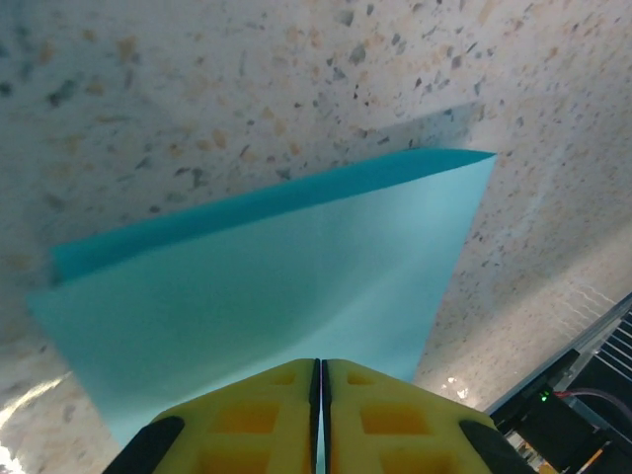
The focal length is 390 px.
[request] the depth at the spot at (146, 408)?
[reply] That's 8.2 cm.
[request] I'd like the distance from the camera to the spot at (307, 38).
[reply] That's 6.3 cm.
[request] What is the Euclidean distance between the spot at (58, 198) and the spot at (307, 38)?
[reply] I get 4.6 cm.
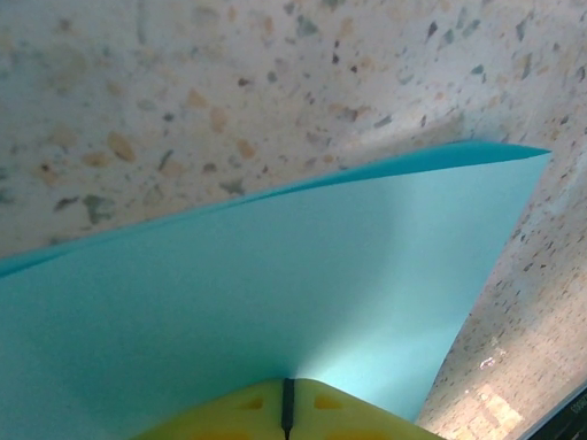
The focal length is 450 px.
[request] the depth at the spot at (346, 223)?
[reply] That's 7.3 cm.
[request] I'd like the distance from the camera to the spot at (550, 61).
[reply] That's 8.7 cm.
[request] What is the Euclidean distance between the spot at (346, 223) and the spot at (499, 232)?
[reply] I get 5.4 cm.
